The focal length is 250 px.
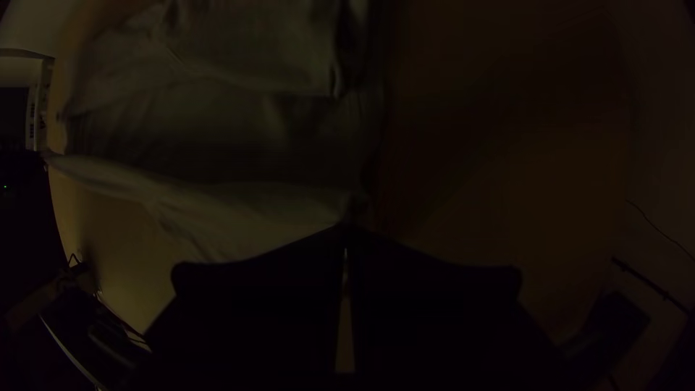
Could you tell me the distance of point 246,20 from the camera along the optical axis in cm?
16.6

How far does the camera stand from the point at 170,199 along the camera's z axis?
17.2cm

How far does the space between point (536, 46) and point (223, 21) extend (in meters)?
0.271

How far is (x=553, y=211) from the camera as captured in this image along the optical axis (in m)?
0.165

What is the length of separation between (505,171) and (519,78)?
78 mm

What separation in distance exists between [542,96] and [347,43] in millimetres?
167

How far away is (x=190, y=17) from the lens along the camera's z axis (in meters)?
0.170

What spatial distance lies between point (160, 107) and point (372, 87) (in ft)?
0.585

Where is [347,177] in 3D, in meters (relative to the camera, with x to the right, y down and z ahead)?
(0.001, 0.008, 0.152)

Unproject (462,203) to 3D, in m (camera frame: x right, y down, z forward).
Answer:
(0.090, 0.030, 0.176)

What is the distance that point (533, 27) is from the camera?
0.484 feet

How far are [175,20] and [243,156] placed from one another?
169 mm

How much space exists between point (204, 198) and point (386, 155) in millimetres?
139

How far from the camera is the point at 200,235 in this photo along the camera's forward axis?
0.172 meters

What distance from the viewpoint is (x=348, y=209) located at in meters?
0.152

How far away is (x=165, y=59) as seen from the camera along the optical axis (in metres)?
0.182

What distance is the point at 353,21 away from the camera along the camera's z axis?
157 millimetres

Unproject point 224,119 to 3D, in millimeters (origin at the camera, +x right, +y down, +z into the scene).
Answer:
(-86, -33, 160)
